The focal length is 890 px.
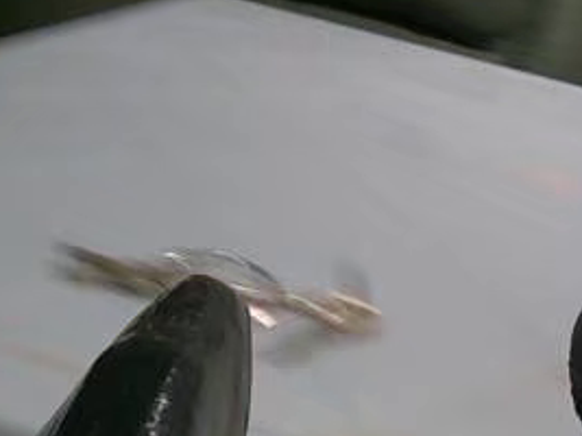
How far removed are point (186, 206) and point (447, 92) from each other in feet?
1.37

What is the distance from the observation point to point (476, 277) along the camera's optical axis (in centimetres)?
38.9

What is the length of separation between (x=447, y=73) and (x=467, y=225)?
38.9 centimetres

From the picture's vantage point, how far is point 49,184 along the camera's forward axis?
39.5 centimetres

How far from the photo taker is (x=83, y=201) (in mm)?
384

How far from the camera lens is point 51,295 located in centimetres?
30.7

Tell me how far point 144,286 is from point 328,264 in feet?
0.28

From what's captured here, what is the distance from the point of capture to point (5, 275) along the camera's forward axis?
0.31 meters

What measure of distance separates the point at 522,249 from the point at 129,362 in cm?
38.1

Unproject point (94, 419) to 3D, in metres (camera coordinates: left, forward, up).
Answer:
(0.015, 0.068, -0.016)

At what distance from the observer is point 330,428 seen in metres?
0.27

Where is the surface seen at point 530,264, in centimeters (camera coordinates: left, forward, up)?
(-11.5, 41.7, -2.3)

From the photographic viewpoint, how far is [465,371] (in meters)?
0.31

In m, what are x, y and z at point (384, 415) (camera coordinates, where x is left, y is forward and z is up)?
(-0.030, 0.278, -0.063)

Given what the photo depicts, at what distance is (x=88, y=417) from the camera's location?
6.9cm

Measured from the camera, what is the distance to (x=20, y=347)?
0.28 metres
